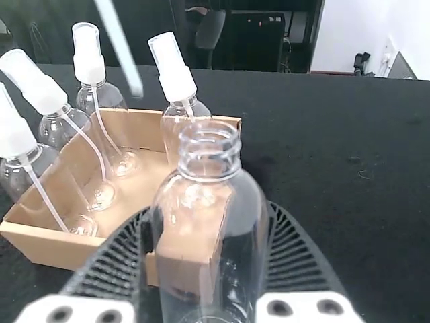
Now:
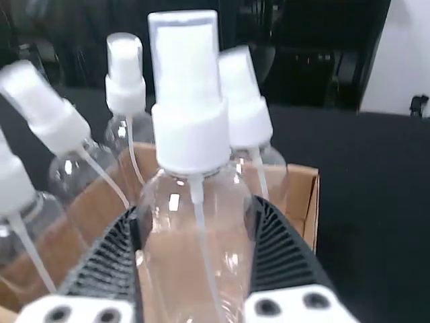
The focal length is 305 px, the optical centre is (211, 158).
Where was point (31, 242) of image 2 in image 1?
[36, 177]
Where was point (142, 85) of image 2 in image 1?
[101, 61]
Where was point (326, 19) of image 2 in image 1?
out of view
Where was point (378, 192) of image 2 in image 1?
[292, 132]
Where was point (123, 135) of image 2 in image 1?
[90, 100]
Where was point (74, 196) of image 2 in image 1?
[61, 145]
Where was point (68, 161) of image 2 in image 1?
[53, 121]
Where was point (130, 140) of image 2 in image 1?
[96, 104]
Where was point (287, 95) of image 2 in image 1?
[242, 58]
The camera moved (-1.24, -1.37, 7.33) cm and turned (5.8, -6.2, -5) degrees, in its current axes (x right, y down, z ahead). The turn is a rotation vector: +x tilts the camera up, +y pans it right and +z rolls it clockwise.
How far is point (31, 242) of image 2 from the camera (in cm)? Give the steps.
In image 1: (36, 177)
Lens distortion: small
With the camera's turn undone = (36, 177) rotated by (-5.8, 6.2, 5) degrees = (74, 193)
Disparity in y = 193 - 242 = -49 px
Pixels from centre = 193 - 158 = 35 px
Depth = (focal length · move down - pixels from centre · move ahead) / disparity = (305 · (-1.37) - 35 · 7.33) / (-49) = (-417.85 - 256.55) / (-49) = -674.4 / (-49) = 13.8 cm
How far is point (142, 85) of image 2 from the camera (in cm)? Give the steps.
In image 1: (101, 61)
Lens distortion: small
With the camera's turn undone = (101, 61) rotated by (-5.8, 6.2, 5) degrees = (146, 89)
Disparity in x = 146 - 142 = 4 px, too small to triangulate
Depth by eye ≈ 17.3 cm
